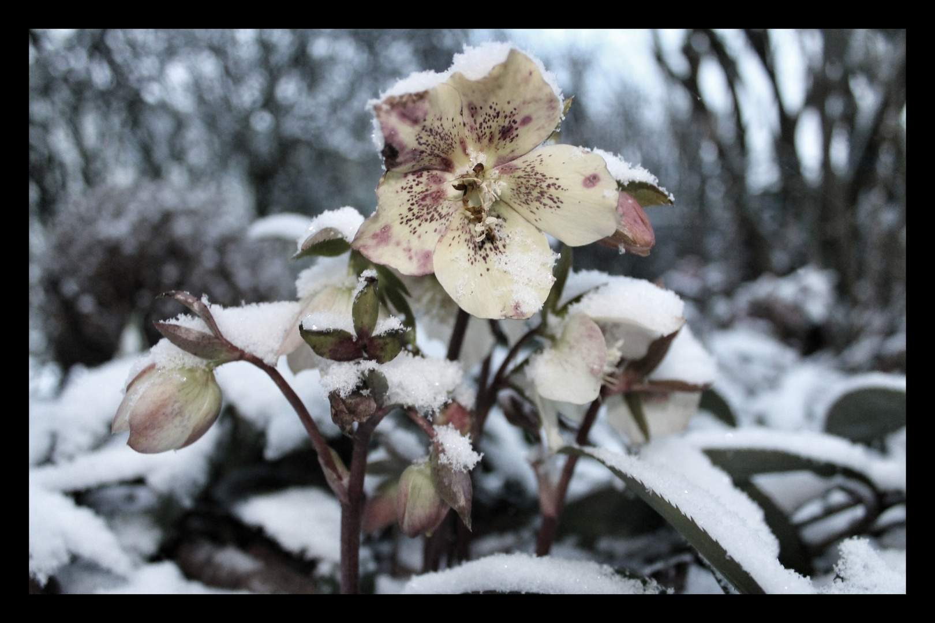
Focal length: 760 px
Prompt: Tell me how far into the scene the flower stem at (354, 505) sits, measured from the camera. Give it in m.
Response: 0.192m

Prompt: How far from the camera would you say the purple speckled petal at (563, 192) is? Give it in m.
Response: 0.181m

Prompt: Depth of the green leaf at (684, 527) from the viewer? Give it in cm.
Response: 17.8cm

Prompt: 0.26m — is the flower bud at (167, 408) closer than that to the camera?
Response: Yep

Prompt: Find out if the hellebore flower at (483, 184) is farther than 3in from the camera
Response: Yep

